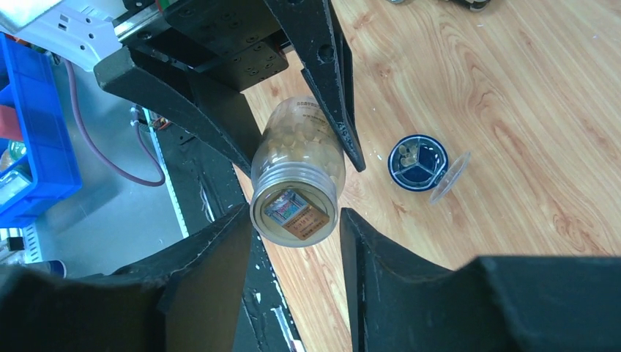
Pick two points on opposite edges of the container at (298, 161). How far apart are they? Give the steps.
Actual span ~ 4.8 cm
Edges: (251, 170), (344, 172)
Span in the image = sqrt((344 - 251)**2 + (172 - 170)**2) = 93 px
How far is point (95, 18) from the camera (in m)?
0.39
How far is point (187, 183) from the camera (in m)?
0.53
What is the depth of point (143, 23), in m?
0.12
